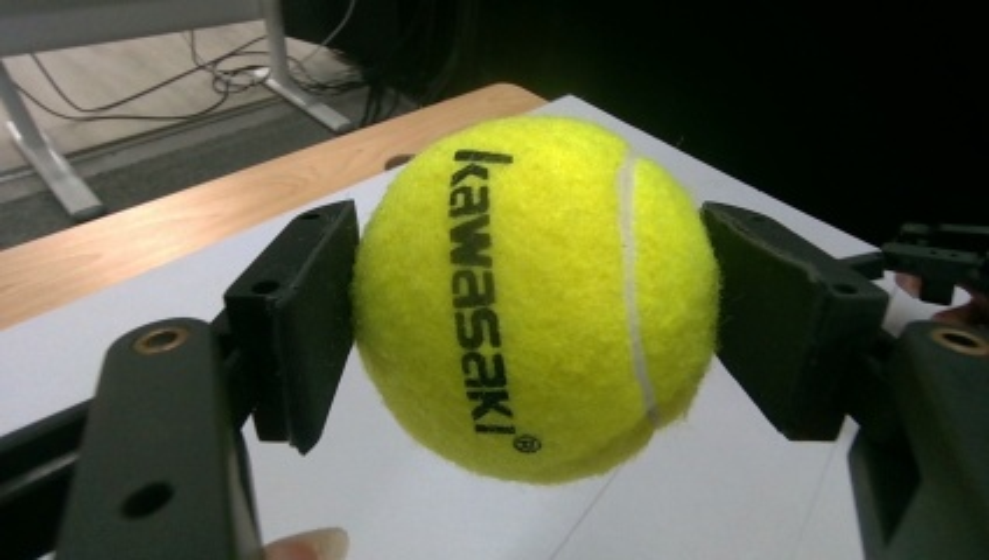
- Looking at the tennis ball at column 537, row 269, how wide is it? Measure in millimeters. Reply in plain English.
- Edge to edge, the tennis ball at column 537, row 269 spans 55 mm.
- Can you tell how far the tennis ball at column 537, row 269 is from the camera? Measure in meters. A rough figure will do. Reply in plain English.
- The camera is separated from the tennis ball at column 537, row 269 by 0.06 m.
